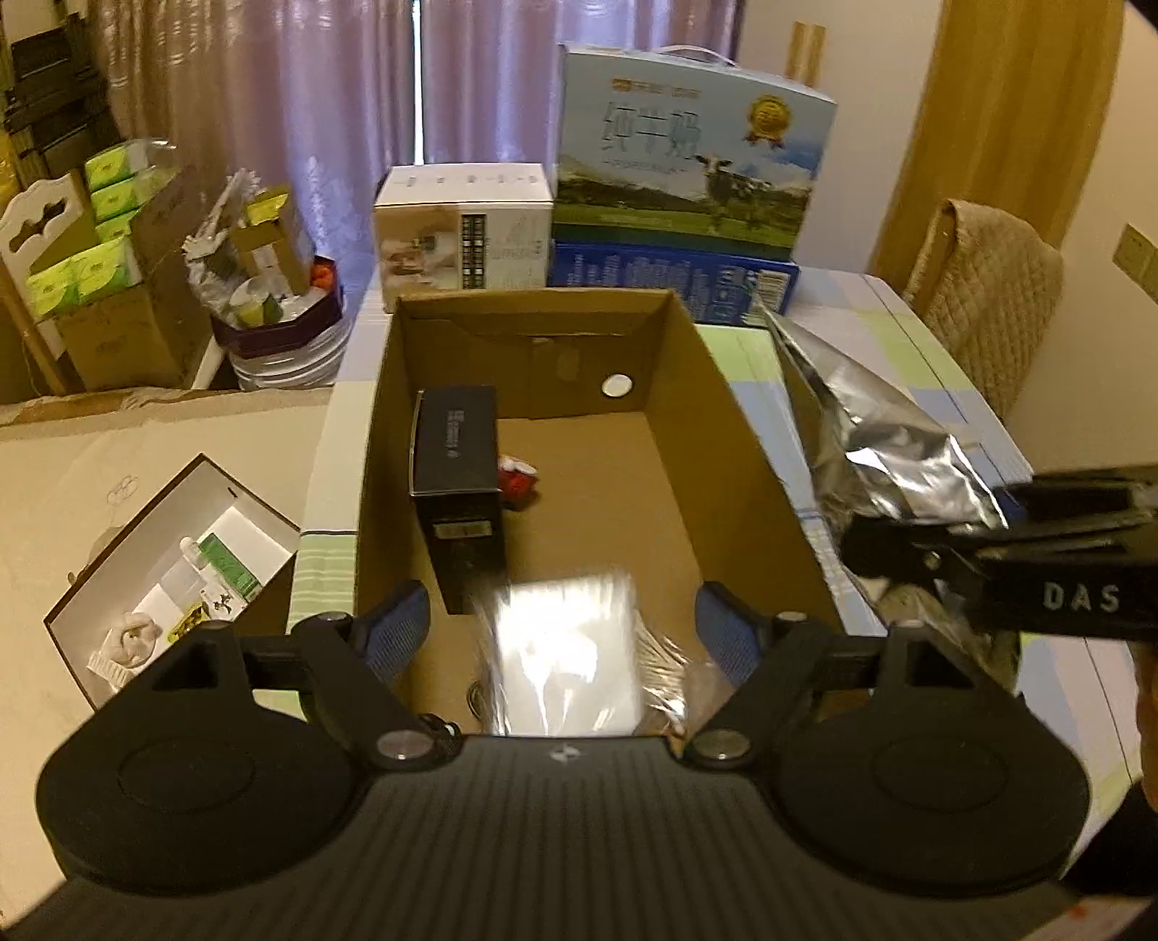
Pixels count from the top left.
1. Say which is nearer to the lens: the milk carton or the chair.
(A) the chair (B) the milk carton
(B)
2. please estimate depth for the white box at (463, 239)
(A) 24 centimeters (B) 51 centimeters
(B)
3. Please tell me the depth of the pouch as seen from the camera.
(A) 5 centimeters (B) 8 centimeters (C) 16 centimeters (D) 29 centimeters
(C)
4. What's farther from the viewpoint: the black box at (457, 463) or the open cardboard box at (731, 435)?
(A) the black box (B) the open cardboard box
(B)
